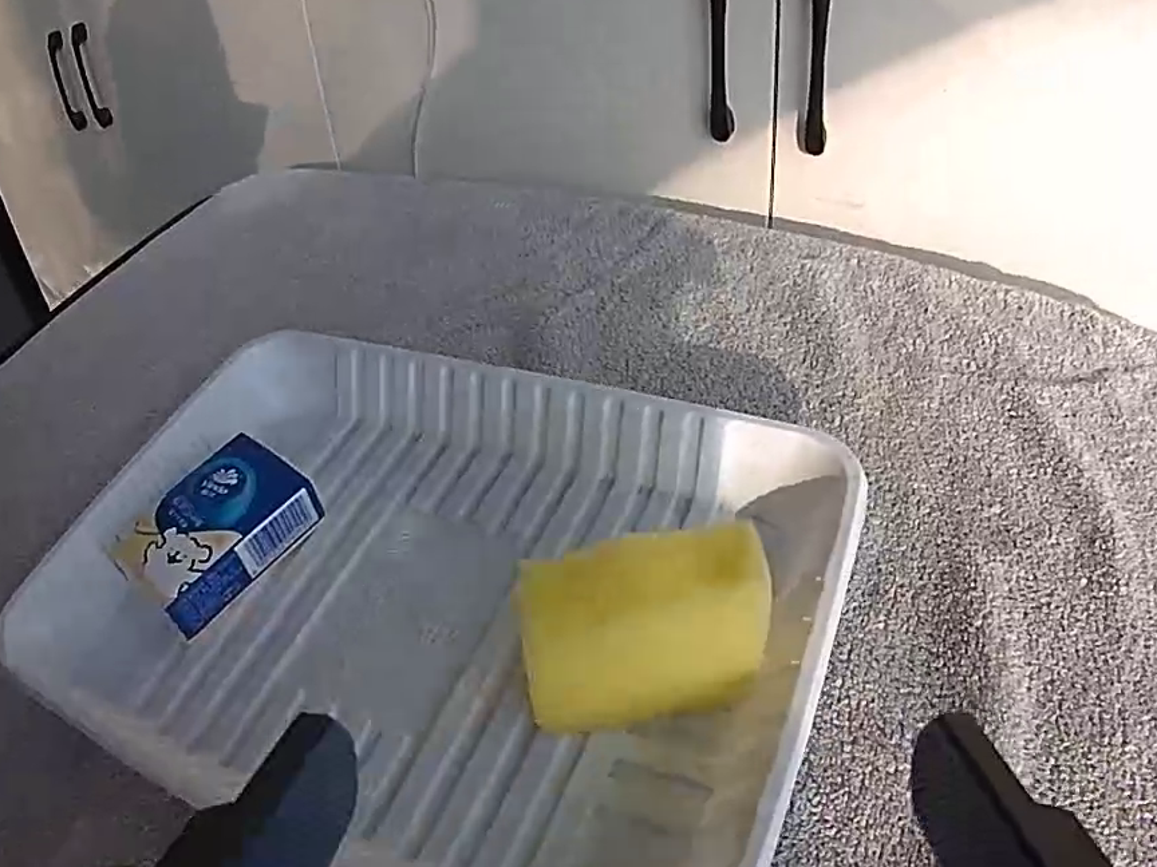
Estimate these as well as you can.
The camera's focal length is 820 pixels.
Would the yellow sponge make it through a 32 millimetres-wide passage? no
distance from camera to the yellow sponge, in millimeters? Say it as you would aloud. two hundred three millimetres
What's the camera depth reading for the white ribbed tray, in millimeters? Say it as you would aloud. two hundred thirteen millimetres
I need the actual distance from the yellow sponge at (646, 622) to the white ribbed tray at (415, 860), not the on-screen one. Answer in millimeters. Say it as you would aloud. ninety-eight millimetres
